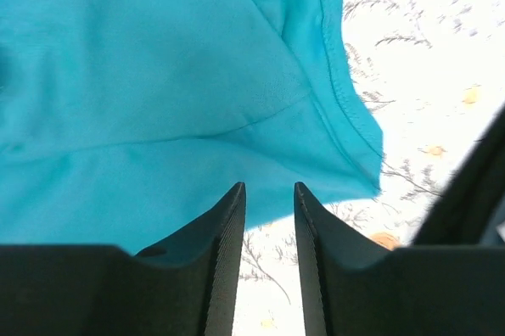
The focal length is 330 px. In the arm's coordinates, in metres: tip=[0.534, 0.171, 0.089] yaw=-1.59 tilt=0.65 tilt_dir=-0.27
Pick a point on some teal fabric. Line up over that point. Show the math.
Teal fabric: at (174, 70)
Spot straight below the gripper: (248, 148)
Offset right in the picture ~ -0.044 m
Offset up in the picture ~ 0.050 m
Picture right, in the arm's axes = (cos(yaw), sin(yaw)) = (cos(-1.59), sin(-1.59)) = (-0.019, -1.000)
Picture up, in the arm's axes = (-sin(yaw), cos(yaw)) = (1.000, -0.019)
Move = offset right * picture right + offset up * picture up = -0.044 * (-0.019, -1.000) + 0.050 * (1.000, -0.019) = (0.051, 0.043) m
Goal = tip + move = (0.534, 0.171) + (0.051, 0.043) = (0.585, 0.214) m
Length of the move = sqrt(0.051**2 + 0.043**2) = 0.067 m
Lined up before moving (within 0.02 m)? 0.067 >= 0.02, so no
